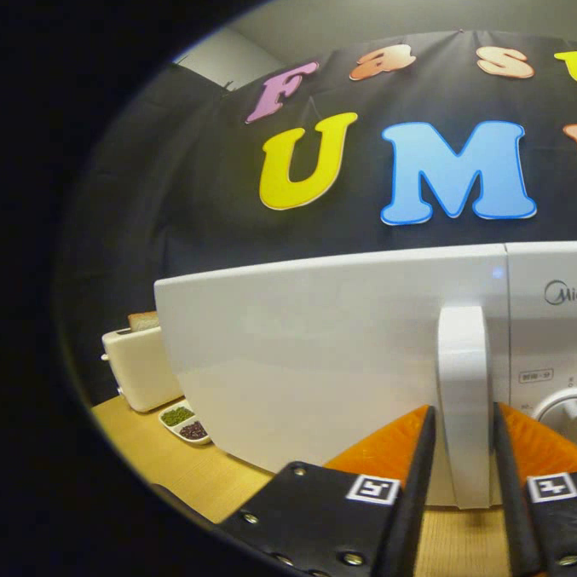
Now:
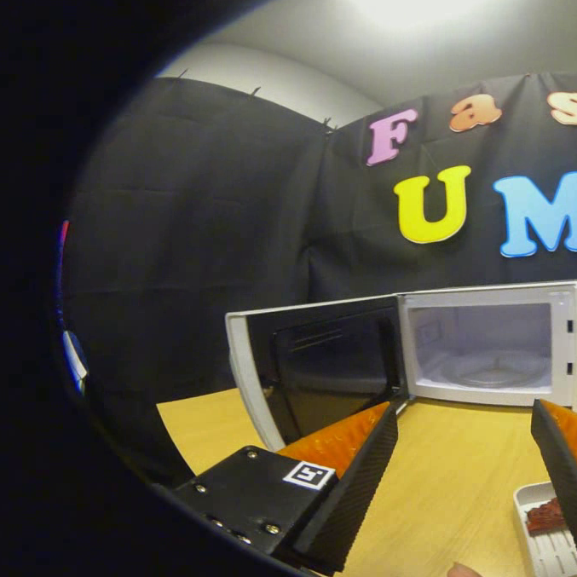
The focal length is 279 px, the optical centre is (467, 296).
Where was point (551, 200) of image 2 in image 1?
[457, 152]
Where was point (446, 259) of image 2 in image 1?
[310, 231]
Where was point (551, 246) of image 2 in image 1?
[452, 211]
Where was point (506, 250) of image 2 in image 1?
[389, 215]
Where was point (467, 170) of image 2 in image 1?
[353, 117]
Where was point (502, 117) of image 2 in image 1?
[414, 64]
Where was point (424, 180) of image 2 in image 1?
[300, 132]
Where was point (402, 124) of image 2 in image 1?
[298, 77]
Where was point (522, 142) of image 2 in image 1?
[432, 90]
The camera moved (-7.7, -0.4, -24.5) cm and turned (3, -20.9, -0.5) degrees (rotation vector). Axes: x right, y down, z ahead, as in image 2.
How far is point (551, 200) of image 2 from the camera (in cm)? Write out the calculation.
Same point in image 1: (457, 152)
Lens distortion: too large to triangulate
Estimated depth ~ 79.3 cm
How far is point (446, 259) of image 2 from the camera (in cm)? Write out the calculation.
Same point in image 1: (310, 231)
Lens distortion: too large to triangulate
Estimated depth ~ 90.9 cm
